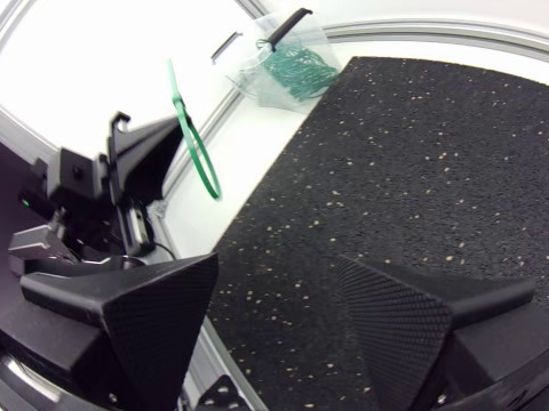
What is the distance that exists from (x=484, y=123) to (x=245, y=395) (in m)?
0.477

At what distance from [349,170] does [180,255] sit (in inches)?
16.85

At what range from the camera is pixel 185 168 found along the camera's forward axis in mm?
756

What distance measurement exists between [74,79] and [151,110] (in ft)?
0.864

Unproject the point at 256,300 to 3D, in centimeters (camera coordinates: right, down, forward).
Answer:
(-2.7, 14.1, 36.6)

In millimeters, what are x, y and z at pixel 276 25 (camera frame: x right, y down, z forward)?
(1, -415, 497)

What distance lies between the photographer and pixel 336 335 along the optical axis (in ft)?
0.882

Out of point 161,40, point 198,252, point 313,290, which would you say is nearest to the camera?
point 313,290

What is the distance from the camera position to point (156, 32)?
0.562 metres

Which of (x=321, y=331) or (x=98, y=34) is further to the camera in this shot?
(x=98, y=34)

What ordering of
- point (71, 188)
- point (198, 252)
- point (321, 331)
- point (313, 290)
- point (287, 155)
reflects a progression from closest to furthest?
point (71, 188) < point (321, 331) < point (313, 290) < point (287, 155) < point (198, 252)

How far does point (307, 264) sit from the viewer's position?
341 mm

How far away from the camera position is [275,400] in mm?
269

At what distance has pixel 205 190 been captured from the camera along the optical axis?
2.090 ft

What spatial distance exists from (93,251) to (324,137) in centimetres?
38.2

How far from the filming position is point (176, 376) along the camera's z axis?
7.2 centimetres

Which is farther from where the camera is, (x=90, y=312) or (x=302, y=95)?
(x=302, y=95)

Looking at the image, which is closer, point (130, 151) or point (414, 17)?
point (130, 151)

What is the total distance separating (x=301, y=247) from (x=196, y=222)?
326 millimetres

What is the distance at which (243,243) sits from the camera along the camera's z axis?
43.8 cm

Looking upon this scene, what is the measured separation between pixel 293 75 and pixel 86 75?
1.869 ft

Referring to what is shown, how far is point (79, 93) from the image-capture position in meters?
0.518

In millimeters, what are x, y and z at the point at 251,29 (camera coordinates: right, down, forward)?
(-65, -462, 567)
